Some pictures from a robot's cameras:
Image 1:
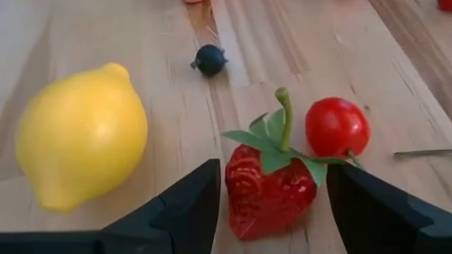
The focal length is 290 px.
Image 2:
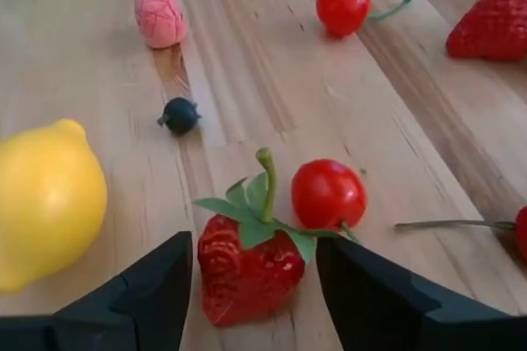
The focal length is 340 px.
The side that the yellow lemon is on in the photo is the left.
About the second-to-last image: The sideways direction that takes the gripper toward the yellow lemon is left.
